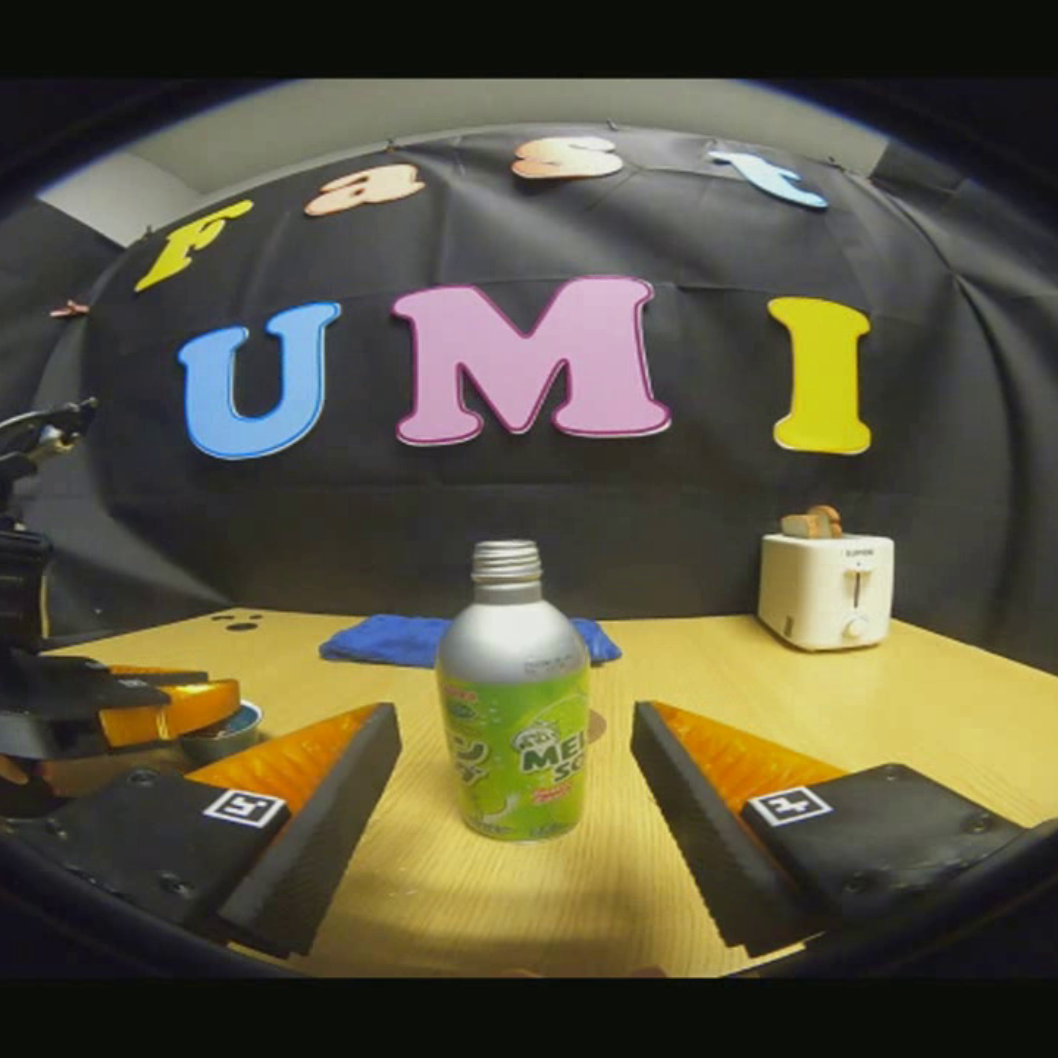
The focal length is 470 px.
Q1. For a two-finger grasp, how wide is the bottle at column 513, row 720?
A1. 2.4 inches

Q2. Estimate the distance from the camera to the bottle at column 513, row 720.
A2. 6.6 inches

